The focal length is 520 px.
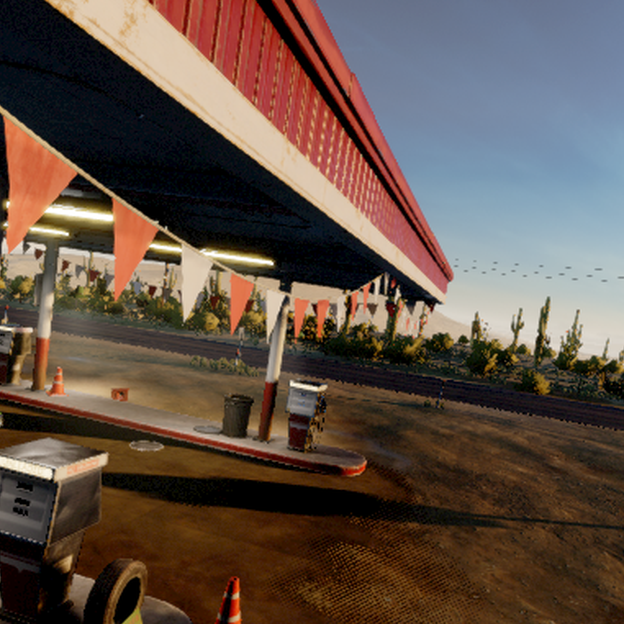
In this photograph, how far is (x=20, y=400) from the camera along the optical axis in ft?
43.8

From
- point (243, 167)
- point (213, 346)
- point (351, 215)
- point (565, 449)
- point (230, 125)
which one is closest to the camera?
point (230, 125)

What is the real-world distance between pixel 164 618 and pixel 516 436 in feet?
43.8

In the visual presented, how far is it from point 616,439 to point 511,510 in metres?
9.94

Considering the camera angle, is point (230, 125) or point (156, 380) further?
point (156, 380)

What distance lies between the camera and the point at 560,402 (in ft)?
82.9

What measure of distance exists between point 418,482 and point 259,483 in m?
3.59

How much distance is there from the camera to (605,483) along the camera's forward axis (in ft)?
39.8

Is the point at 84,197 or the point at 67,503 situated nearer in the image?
the point at 67,503

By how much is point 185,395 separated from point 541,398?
1821cm

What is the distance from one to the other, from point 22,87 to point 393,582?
648 cm

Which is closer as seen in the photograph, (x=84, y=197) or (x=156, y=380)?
(x=84, y=197)

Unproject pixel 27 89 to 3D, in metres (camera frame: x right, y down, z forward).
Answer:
(-1.49, -1.16, 3.08)

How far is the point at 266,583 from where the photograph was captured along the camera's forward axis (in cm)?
627

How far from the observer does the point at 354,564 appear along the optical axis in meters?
7.01

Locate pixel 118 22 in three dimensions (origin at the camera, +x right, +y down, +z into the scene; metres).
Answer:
(-0.51, -0.78, 1.58)

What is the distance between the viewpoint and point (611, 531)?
29.8ft

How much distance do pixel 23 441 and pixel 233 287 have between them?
9288mm

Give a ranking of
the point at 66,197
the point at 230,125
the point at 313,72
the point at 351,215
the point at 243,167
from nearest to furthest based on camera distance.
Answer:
the point at 230,125 < the point at 243,167 < the point at 313,72 < the point at 351,215 < the point at 66,197

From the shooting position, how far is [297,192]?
294 cm

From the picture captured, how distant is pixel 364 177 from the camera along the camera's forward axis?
4.25 metres

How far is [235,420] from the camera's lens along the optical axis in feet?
39.0

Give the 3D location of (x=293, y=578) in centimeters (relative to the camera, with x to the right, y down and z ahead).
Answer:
(-22, 345, 650)
